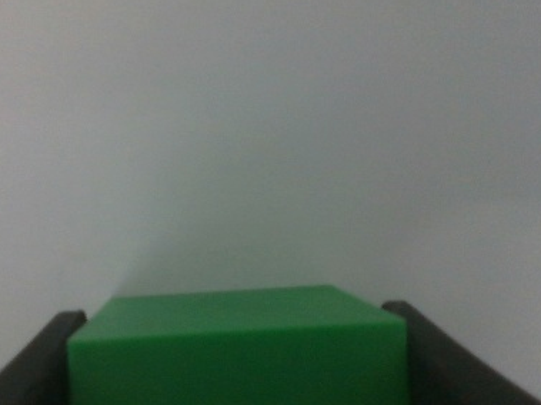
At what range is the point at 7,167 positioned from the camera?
0.470 feet

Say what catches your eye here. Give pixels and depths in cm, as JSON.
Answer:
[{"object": "green cube", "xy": [240, 371], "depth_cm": 10.0}]

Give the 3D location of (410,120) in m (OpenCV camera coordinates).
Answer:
(0.033, -0.019, 0.154)

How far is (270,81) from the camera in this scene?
0.495 feet

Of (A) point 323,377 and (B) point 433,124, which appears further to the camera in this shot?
(B) point 433,124

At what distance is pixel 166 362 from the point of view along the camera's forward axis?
0.10 meters

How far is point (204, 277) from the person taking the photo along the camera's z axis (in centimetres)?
14.7

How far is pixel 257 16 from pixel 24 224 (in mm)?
72

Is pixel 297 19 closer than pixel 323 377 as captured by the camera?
No

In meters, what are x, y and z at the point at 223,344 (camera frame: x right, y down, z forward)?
(-0.007, 0.022, 0.100)

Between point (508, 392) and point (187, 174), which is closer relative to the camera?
point (508, 392)

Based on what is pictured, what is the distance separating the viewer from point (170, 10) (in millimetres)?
149

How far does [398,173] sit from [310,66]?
3.2cm

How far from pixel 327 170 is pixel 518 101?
4.8cm

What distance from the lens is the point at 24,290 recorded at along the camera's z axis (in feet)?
0.47

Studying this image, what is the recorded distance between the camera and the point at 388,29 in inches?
6.09

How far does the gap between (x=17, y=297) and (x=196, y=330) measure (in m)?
0.06

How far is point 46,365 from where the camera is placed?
0.305ft
